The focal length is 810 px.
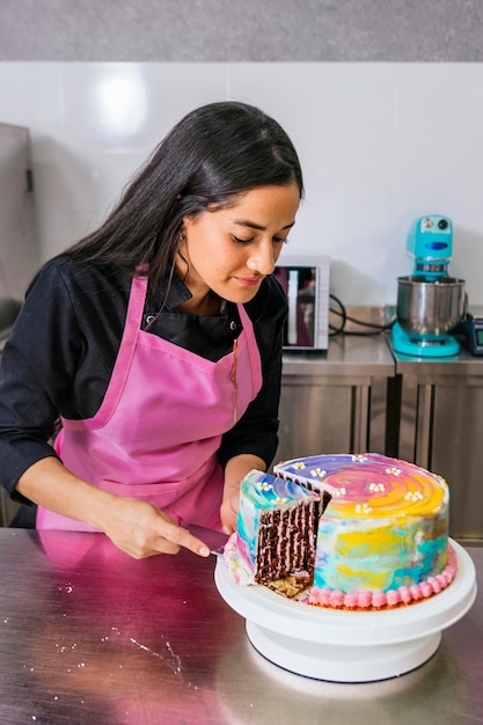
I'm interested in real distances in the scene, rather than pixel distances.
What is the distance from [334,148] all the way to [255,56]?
1.35 feet

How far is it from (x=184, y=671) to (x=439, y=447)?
175 centimetres

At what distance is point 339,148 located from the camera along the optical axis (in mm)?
2812

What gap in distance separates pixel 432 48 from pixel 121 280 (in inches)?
71.4

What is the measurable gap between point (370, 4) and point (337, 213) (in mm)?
692

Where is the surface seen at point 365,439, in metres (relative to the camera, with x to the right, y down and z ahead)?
(0.40, 0.25, 2.59)

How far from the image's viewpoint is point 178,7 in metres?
2.72

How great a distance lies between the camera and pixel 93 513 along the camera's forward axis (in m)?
1.22

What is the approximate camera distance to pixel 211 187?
125cm

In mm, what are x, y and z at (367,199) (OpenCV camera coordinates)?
(444, -572, 2852)

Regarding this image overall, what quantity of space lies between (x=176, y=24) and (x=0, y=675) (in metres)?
2.32

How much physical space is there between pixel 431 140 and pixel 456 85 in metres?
0.20

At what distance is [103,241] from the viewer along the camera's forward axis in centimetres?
140

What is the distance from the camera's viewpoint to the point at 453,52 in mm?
2732

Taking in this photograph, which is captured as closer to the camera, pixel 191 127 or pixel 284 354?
pixel 191 127

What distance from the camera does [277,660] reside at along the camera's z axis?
1.00m

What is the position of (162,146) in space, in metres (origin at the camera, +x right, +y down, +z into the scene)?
(-0.13, -0.35, 1.33)

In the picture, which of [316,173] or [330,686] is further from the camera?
[316,173]

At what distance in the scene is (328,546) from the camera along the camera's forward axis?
1.00 meters

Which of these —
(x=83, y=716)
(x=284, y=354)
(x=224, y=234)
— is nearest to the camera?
(x=83, y=716)

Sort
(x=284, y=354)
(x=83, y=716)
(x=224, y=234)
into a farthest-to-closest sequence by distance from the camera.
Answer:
(x=284, y=354) → (x=224, y=234) → (x=83, y=716)

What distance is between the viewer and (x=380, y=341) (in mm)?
2828

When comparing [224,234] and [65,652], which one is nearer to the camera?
[65,652]
